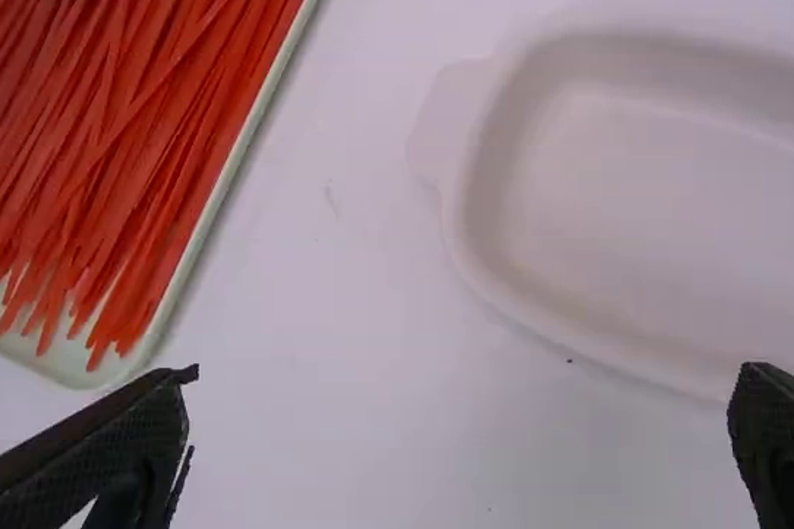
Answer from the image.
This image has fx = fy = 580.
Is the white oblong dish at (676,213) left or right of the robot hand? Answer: Easy: right.
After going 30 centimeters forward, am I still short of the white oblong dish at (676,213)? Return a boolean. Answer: false
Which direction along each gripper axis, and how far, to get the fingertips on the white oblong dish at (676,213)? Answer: Shift 9.6 centimeters right, 5.0 centimeters down and 15.7 centimeters forward.
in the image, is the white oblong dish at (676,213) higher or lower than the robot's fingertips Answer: The white oblong dish at (676,213) is higher in the image.
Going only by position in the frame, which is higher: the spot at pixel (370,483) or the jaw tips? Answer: In the frame, the jaw tips appear higher than the spot at pixel (370,483).
